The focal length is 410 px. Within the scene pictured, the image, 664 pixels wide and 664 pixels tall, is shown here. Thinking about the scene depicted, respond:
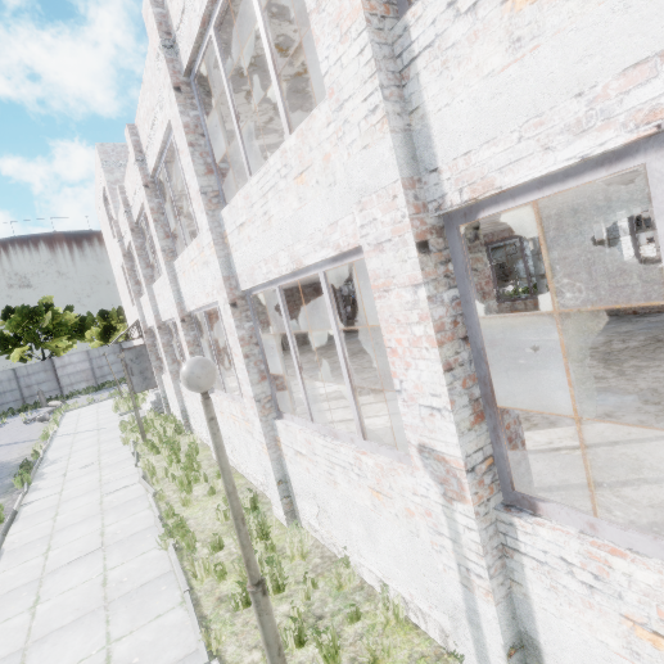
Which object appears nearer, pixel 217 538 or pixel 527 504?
pixel 527 504

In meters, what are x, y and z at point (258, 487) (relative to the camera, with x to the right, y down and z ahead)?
(-1.57, 3.33, 8.87)

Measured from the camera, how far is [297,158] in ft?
13.8

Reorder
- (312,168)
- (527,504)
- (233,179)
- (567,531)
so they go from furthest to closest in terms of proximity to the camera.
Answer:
(233,179), (312,168), (527,504), (567,531)

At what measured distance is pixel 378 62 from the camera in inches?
107

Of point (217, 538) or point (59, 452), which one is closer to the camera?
point (217, 538)

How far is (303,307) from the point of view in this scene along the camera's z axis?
23096 millimetres

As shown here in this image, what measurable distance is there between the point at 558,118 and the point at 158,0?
705cm

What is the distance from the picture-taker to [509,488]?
3101 millimetres

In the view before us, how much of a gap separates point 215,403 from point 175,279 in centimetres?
337

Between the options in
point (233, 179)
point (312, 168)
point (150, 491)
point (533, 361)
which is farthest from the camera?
point (150, 491)

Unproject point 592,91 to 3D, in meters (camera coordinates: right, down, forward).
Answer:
(1.21, -1.11, 1.89)

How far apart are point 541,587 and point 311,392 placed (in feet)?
28.1

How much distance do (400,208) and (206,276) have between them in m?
6.14

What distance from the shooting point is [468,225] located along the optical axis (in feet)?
10.2

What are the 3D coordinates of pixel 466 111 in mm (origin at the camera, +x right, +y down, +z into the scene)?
(810, -1330, 2451)

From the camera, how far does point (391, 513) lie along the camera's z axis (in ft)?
14.5

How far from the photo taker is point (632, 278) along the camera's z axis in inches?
997

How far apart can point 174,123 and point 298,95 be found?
303 centimetres

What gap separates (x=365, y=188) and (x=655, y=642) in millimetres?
3317

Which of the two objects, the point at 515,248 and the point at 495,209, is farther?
the point at 515,248

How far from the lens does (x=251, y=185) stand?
531cm

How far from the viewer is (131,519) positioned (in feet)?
29.2
